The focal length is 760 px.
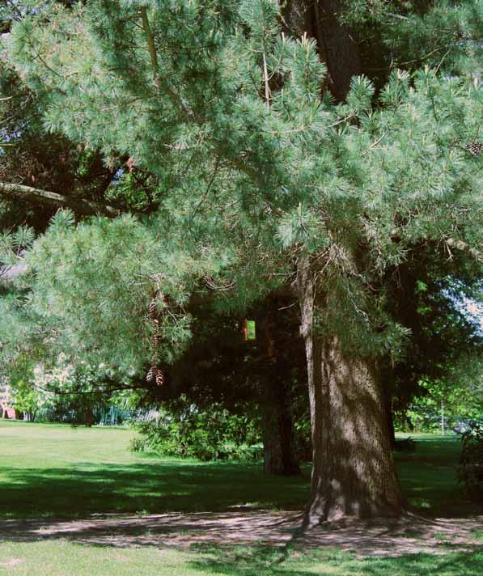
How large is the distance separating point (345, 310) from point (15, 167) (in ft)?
15.3

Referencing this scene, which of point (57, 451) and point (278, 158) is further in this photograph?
point (57, 451)

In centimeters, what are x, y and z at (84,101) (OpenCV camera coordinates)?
(-124, -147, 598)

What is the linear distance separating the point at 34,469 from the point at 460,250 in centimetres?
1111

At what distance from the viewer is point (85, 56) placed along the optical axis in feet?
19.3

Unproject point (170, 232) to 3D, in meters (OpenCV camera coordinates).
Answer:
(-0.62, -0.48, 6.57)

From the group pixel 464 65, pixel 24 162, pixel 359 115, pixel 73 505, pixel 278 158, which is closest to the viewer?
pixel 278 158

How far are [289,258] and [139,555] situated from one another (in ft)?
10.3

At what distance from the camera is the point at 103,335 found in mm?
6605

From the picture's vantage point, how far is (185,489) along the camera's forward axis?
1345 cm

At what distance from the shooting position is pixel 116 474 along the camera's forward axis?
15727 mm

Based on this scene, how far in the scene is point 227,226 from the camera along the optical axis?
6527 millimetres

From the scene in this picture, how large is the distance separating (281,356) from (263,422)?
314 centimetres

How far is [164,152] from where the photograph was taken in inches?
246

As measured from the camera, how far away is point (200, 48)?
5344 millimetres

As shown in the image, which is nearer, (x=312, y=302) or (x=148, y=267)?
(x=148, y=267)

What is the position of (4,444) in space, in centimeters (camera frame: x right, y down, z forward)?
(-658, 434, 2102)

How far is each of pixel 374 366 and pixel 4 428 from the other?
2177cm

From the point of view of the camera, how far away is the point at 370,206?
226 inches

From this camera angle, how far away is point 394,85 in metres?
6.12

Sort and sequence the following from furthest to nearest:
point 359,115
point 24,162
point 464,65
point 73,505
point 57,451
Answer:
1. point 57,451
2. point 73,505
3. point 24,162
4. point 464,65
5. point 359,115

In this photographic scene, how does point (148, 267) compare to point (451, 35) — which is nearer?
point (148, 267)

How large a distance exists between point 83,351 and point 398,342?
292cm
